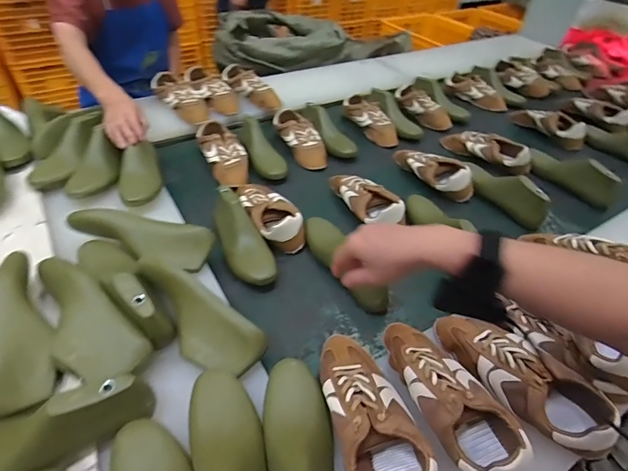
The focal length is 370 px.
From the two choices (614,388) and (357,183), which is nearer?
(614,388)

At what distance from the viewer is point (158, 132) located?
1.012 meters

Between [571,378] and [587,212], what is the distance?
2.247ft

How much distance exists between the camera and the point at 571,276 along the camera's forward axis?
30.7 centimetres

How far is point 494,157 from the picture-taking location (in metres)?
1.051

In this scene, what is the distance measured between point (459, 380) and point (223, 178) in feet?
2.287

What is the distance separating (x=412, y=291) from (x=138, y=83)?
1.179 metres

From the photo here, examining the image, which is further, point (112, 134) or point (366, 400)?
point (112, 134)

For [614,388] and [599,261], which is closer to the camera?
[599,261]

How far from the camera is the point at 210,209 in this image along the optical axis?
0.890 meters

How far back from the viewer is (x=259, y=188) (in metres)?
0.887

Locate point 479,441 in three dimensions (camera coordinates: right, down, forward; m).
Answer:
(0.215, 0.267, 0.481)

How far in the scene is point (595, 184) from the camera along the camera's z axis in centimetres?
95.3

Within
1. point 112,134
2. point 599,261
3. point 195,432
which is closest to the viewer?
point 599,261

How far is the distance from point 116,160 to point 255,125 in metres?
0.354

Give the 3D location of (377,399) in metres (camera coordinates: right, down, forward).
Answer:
(0.080, 0.207, 0.467)

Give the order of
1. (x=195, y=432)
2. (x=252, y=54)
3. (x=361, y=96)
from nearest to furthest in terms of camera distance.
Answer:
1. (x=195, y=432)
2. (x=361, y=96)
3. (x=252, y=54)

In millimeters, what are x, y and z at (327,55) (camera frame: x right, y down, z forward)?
(56, -744, 1534)

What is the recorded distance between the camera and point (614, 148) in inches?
48.63

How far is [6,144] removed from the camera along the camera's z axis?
0.932 meters

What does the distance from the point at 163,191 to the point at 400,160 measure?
620 millimetres

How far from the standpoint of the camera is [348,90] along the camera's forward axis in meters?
1.492

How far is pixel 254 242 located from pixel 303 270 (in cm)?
11.4
